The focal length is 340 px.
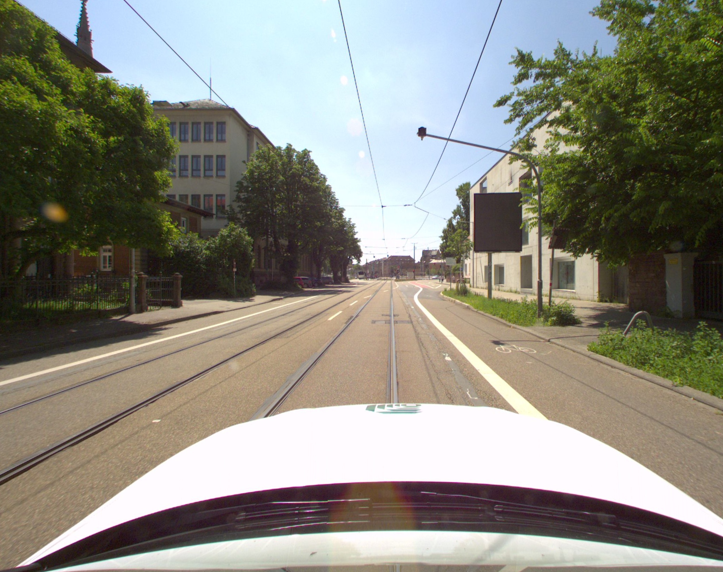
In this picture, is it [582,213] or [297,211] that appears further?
[297,211]

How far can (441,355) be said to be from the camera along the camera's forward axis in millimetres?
6533

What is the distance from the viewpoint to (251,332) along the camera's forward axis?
9.88 meters

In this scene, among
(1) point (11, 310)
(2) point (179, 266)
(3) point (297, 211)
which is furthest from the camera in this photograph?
(3) point (297, 211)

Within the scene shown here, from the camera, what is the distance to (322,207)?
35118 millimetres

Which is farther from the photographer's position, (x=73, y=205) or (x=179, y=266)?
(x=179, y=266)

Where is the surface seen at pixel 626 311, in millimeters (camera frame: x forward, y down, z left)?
(12160, 951, -10090)

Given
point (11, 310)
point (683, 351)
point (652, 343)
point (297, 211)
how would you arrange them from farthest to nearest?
point (297, 211), point (11, 310), point (652, 343), point (683, 351)

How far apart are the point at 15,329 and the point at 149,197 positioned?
6.07 metres

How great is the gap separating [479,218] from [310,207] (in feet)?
69.7

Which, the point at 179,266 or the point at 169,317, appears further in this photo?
the point at 179,266

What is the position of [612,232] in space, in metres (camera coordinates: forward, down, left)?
(10.71, -1.79, -8.49)

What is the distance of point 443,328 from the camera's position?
1012 centimetres

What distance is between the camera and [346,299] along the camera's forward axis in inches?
899

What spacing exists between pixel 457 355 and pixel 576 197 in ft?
23.6

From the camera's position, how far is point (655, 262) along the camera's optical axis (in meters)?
10.8

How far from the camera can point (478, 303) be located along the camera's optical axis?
16935mm

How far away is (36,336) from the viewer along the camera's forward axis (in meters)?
10.2

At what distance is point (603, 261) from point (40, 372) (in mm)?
17761

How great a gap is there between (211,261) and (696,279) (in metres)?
26.4

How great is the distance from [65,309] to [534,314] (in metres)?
17.2

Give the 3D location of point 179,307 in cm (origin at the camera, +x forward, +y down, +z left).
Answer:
(1837, 105, 923)

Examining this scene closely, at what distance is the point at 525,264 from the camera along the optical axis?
27.2 meters
